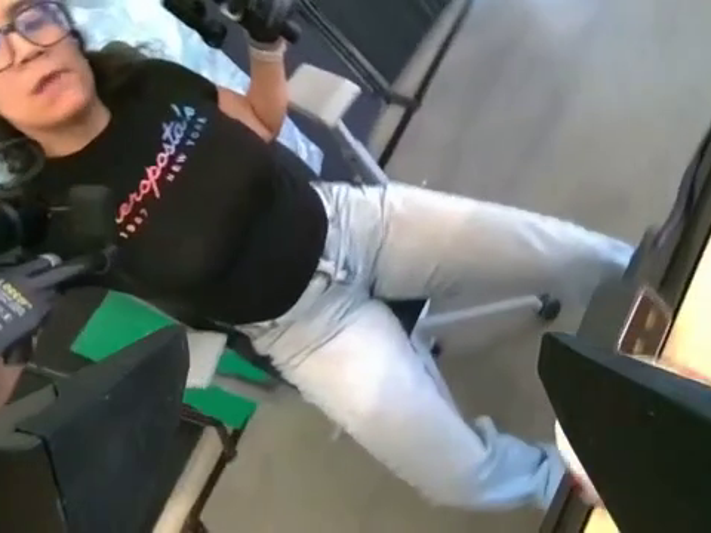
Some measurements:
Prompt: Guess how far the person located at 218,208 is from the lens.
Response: Around 58.9 cm.

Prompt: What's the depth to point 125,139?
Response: 56.1 cm, roughly.

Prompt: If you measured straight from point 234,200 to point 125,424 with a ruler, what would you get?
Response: Straight line: 54.6 cm.

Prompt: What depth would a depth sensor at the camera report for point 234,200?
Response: Around 59.8 cm.

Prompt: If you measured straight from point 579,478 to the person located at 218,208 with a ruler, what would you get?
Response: Estimated: 46.9 cm.

